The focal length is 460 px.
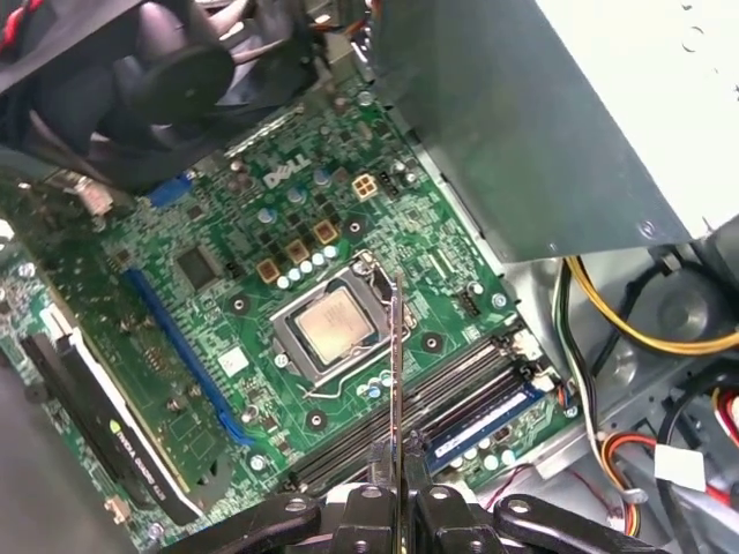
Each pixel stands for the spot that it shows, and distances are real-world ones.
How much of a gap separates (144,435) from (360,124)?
182 mm

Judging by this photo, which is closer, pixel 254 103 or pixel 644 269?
pixel 254 103

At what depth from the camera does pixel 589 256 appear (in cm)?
26.4

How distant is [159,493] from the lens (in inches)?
6.94

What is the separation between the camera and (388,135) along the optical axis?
9.85 inches

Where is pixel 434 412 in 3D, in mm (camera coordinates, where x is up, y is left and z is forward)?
(-69, -36, 244)

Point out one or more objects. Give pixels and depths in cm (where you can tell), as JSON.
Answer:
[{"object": "expansion card", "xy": [104, 397], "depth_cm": 17.6}, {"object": "CPU socket", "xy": [336, 323], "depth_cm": 24.3}, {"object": "ram", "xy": [395, 371]}]

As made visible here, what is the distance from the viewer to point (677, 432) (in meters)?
0.256

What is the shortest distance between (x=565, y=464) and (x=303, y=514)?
21.3cm

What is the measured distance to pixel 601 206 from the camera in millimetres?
137

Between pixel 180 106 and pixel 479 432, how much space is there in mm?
196

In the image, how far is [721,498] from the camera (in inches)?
7.26

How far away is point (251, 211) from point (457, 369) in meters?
0.140

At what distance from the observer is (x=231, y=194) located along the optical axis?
0.248 m

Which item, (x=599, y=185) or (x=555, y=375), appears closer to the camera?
(x=599, y=185)

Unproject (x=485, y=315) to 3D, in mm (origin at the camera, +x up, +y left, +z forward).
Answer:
(-18, -64, 251)

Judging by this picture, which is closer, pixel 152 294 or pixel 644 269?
pixel 152 294

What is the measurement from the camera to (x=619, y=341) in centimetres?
26.4
